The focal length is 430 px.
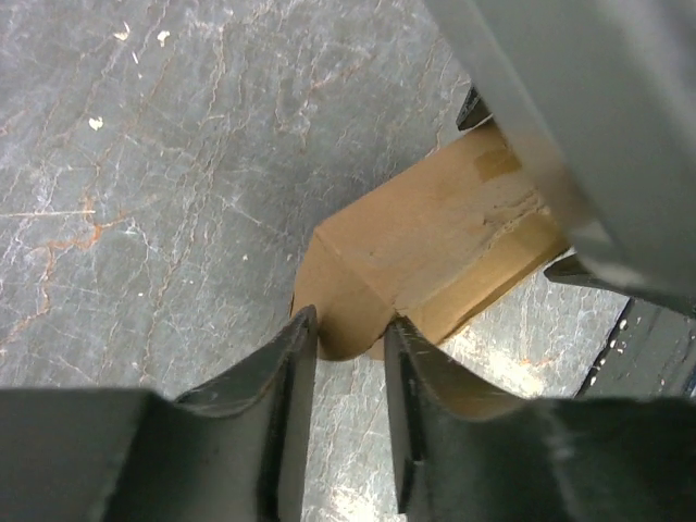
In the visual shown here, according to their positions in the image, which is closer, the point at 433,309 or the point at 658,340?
the point at 433,309

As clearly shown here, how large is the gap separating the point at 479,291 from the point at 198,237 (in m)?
0.171

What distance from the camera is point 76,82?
26.1 centimetres

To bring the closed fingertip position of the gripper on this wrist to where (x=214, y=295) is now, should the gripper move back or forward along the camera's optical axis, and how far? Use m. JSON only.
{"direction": "forward", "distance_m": 0.102}

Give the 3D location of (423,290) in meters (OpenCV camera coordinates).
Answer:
(0.021, 0.009, 0.133)

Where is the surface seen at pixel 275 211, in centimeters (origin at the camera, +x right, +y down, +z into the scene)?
(-4.9, -3.1, 26.4)

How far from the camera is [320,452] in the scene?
244 millimetres

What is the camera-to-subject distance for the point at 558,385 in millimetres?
269

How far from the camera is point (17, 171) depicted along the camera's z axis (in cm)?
24.8

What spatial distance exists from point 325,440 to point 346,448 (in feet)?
0.042

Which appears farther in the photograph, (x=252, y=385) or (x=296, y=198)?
(x=296, y=198)

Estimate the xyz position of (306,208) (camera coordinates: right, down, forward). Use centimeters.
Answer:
(-3.0, -3.3, 26.6)

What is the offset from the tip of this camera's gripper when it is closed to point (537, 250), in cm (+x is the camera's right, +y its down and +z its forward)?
(7.4, -2.4, 1.7)

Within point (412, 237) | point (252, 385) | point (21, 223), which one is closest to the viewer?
point (252, 385)

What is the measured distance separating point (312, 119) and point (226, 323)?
140 mm

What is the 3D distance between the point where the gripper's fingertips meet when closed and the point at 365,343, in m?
0.012

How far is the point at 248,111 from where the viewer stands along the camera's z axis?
272 mm

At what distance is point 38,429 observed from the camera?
0.032 meters

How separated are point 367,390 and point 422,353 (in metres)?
0.161

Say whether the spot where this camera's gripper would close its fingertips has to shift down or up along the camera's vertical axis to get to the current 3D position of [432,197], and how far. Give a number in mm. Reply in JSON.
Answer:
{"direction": "up", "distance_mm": 43}

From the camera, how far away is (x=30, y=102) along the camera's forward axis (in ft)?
0.838

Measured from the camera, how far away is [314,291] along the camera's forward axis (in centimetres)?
15.7

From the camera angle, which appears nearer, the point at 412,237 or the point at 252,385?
the point at 252,385

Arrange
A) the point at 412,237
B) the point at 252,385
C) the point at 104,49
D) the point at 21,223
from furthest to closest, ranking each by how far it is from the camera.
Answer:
the point at 104,49, the point at 21,223, the point at 412,237, the point at 252,385

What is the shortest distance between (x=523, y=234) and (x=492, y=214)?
0.022 metres

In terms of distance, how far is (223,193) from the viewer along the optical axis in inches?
10.29
